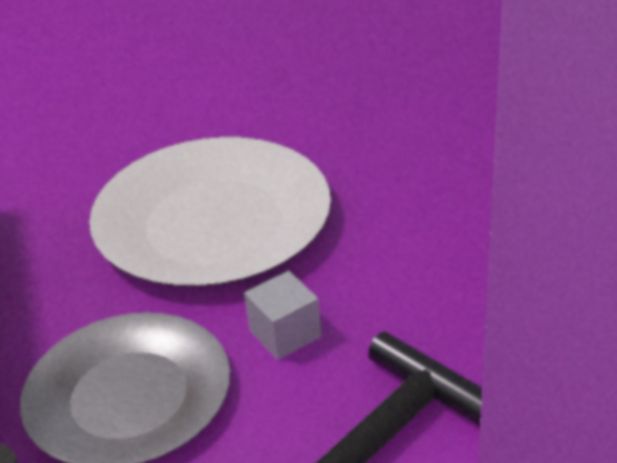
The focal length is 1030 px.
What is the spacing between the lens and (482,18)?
1.275 meters

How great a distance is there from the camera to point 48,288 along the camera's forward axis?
936mm

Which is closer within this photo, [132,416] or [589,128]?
[589,128]

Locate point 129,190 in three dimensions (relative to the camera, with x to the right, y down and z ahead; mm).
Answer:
(-172, -40, 1017)

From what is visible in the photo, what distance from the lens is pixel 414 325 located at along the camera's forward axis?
34.08 inches

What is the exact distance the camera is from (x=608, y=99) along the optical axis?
0.342 metres

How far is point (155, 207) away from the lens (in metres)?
1.011

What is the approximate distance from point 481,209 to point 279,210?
0.193m

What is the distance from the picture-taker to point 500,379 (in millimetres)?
464

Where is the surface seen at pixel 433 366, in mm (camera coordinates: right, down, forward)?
(96, 104, 792)

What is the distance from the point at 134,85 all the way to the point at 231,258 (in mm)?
346

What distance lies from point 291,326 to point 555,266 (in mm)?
453

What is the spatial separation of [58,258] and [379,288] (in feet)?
0.980

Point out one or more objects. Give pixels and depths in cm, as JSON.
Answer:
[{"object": "block", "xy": [283, 314], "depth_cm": 82.6}]

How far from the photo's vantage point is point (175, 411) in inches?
31.79

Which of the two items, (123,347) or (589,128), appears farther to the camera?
(123,347)

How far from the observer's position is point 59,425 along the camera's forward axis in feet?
2.617
